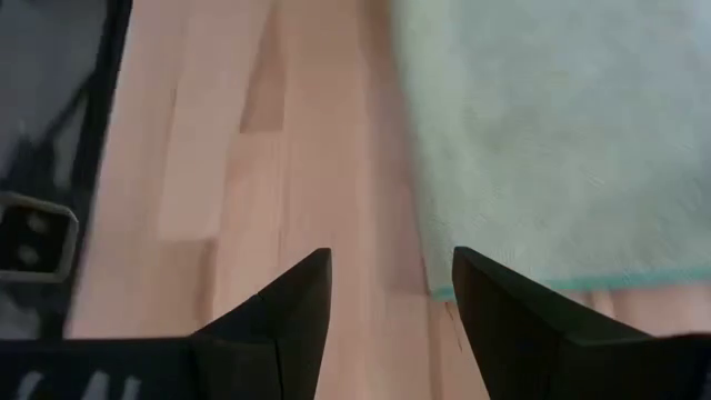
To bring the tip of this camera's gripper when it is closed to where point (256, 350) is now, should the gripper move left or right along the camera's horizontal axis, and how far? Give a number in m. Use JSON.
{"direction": "left", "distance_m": 0.025}

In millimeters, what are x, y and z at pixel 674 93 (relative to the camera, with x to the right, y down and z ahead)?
(183, -63, 206)

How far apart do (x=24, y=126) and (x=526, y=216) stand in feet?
1.158

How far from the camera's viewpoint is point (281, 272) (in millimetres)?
210

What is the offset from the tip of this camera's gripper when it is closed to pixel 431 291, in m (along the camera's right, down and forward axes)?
(0.029, 0.031, 0.087)

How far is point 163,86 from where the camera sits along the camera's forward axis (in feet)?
0.844

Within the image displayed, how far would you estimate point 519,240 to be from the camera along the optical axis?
0.646 feet

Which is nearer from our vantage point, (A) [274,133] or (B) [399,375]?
(B) [399,375]

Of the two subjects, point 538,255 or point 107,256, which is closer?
point 538,255

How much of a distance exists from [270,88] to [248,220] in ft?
0.302

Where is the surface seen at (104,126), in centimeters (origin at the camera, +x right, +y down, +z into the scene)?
(-18.2, -5.4, 25.4)

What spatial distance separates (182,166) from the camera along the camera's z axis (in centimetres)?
23.7

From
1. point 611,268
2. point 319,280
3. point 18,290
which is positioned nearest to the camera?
point 319,280

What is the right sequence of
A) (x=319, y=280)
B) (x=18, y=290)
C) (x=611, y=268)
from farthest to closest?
1. (x=18, y=290)
2. (x=611, y=268)
3. (x=319, y=280)

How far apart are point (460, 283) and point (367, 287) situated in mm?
110

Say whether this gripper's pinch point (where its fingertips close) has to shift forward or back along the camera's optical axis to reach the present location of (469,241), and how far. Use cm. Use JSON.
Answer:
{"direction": "forward", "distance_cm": 9.1}

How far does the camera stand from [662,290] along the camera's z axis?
18.1cm

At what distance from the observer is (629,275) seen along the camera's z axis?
185 millimetres

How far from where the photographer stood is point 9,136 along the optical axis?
0.263m

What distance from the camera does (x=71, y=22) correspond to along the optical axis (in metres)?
0.286

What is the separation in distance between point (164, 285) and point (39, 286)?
0.262 feet

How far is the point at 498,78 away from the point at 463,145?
0.050m

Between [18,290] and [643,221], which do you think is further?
[18,290]

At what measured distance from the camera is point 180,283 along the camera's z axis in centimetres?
21.6

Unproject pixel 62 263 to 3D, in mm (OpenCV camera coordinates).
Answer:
(-183, 38, 218)

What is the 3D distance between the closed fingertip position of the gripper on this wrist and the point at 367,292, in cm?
9.7

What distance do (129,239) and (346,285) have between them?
144 millimetres
